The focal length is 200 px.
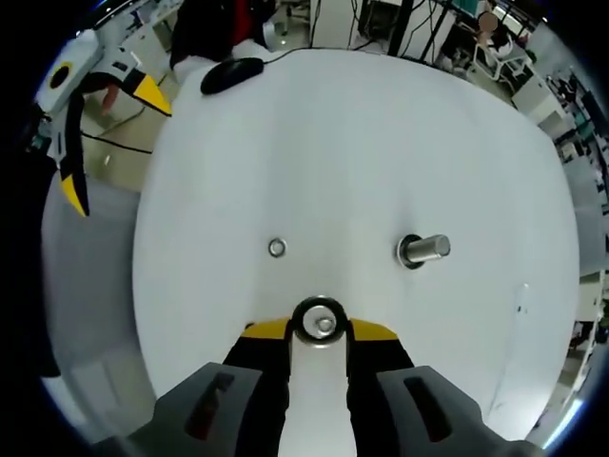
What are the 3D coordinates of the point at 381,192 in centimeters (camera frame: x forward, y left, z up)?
(21.0, -7.6, 4.4)

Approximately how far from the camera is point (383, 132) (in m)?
0.224

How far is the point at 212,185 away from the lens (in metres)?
0.213

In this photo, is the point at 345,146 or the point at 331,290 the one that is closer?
the point at 331,290

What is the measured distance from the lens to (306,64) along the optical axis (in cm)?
25.0

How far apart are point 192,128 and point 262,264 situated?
0.226m

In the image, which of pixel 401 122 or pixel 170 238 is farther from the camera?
pixel 401 122

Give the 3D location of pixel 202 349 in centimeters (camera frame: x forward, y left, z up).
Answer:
(18.1, 12.7, -13.5)

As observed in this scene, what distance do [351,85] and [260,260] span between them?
276 millimetres

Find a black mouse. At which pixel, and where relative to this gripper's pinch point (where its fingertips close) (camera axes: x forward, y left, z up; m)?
(233, 68), offset (0.090, 0.124, 0.316)

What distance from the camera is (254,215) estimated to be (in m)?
0.206

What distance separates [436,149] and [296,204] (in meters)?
0.204

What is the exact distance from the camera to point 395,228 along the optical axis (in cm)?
20.3

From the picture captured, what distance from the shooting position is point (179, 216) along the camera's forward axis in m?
0.207

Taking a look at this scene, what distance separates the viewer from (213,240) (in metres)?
0.202

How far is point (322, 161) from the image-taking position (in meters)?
0.216

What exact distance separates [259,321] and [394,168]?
0.225 meters

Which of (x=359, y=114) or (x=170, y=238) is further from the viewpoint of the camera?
(x=359, y=114)

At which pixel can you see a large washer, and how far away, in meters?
(318,322), 0.125 meters
